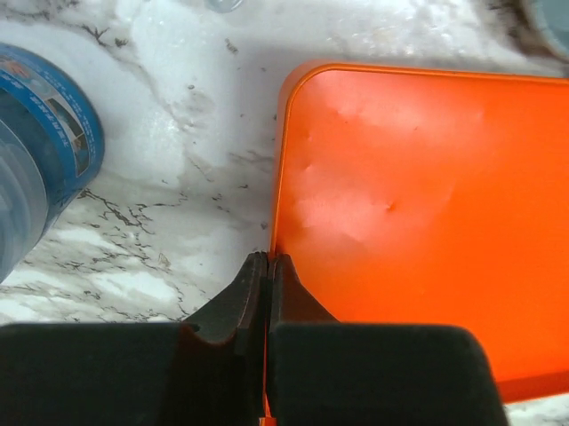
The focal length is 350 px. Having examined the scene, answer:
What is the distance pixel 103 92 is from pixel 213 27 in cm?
5.0

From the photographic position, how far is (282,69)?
0.459 feet

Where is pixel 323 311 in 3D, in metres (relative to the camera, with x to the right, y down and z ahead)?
(0.009, 0.023, 0.084)

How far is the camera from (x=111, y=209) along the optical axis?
16.0 centimetres

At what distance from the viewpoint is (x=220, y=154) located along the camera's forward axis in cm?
15.3

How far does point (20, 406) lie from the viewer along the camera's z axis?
0.096 feet

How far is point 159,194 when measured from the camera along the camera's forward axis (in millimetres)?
159

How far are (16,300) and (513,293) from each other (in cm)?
28.2

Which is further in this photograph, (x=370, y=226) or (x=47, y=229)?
(x=370, y=226)

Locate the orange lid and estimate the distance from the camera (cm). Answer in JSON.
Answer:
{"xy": [418, 177], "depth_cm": 16.6}

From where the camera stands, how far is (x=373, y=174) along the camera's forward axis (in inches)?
6.36

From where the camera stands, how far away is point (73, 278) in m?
0.175

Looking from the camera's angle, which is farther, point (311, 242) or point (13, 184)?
point (311, 242)

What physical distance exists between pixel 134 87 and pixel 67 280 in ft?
0.346

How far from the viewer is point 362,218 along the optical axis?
0.172 metres

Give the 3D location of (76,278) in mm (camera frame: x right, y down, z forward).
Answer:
(-107, 31, 176)

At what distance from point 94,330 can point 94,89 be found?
0.430 ft

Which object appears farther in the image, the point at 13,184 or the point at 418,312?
the point at 418,312
